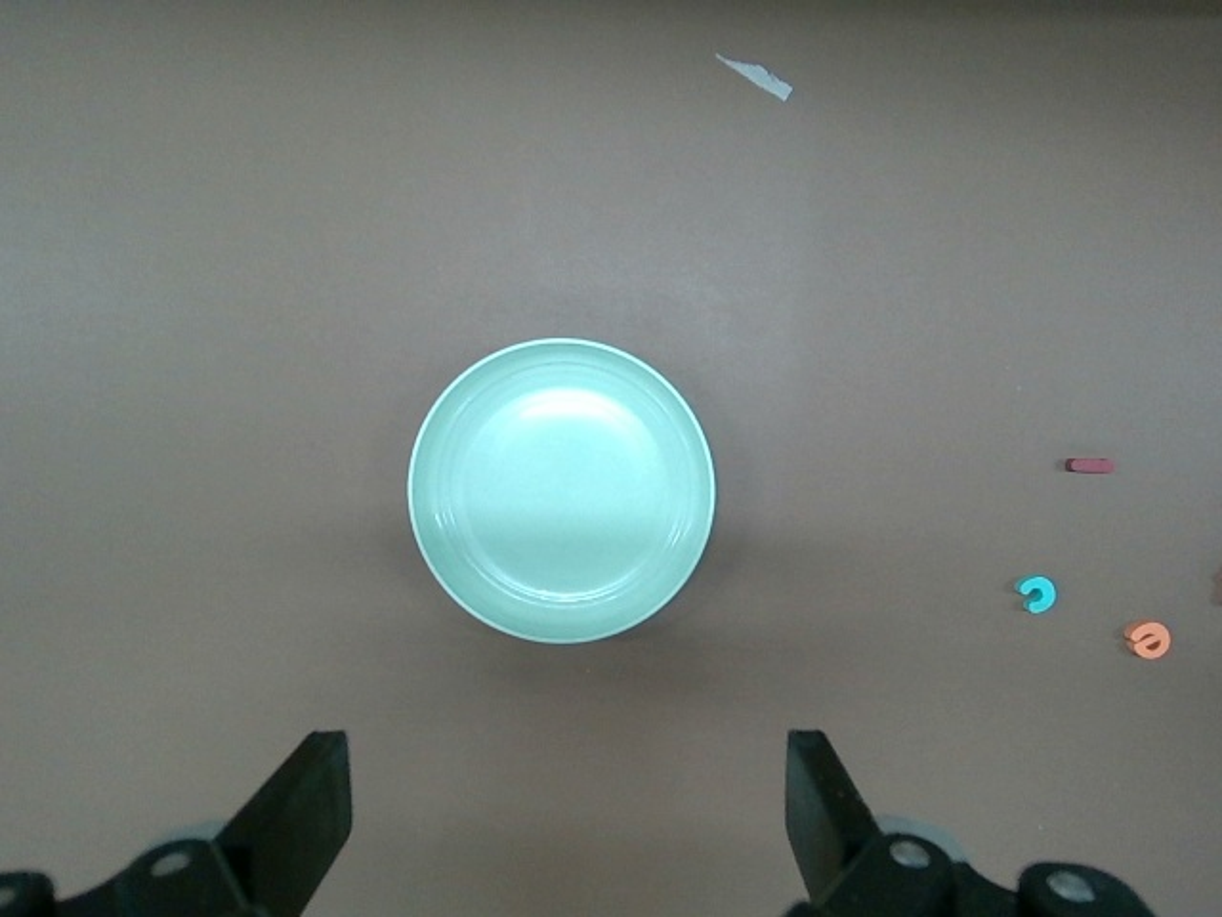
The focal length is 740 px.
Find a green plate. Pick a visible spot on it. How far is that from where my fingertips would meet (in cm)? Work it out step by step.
Where the fingertips would meet: pixel (570, 746), depth ~ 16.4 cm
Green plate: pixel (562, 491), depth ~ 49.8 cm
Ahead = object depth - fingertip depth = 49.8 - 16.4 = 33.4 cm
Right of the fingertips ~ -2.6 cm
Down from the fingertips ~ -4.5 cm
Straight-line distance = sqrt(ahead**2 + right**2 + down**2) = sqrt(33.4**2 + (-2.6)**2 + (-4.5)**2) = 33.8 cm
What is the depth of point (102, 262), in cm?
49.4
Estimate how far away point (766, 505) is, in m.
0.502
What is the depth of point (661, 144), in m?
0.483
